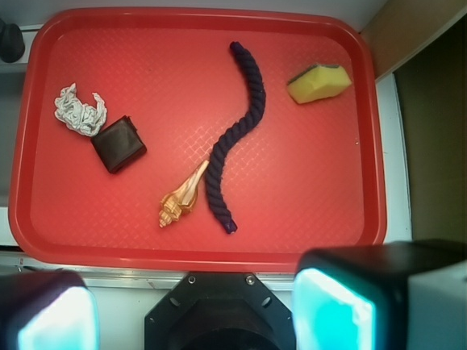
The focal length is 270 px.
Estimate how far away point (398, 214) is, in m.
0.305
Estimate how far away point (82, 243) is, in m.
0.289
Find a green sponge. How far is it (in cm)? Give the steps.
Location: (319, 82)
Edge pixels: (287, 89), (348, 75)
Size in the image = sqrt((348 - 287)**2 + (89 - 75)**2) = 63 px
True size ~ 7.0 cm
Depth = focal length * true size / size in the image = 270 * 7.0 / 63 = 30.0 cm
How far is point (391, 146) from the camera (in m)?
0.315
